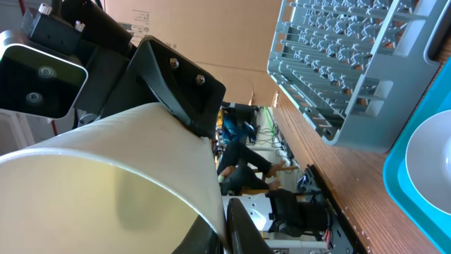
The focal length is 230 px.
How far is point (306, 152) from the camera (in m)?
0.677
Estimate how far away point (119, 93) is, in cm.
15.8
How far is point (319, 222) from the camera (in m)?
0.500
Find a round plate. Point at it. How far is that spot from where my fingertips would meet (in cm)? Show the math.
Where the fingertips would meet: pixel (223, 210), depth ≈ 9.5 cm
Round plate: pixel (428, 152), depth ≈ 30.0 cm
Ahead = object depth - fingertip depth = 30.0 - 9.5 = 20.5 cm
Right of the fingertips ≈ 27.1 cm
Down from the fingertips ≈ 0.0 cm
Total distance = √(ahead² + right² + down²) = √(20.5² + 27.1² + 0.0²) = 34.0 cm
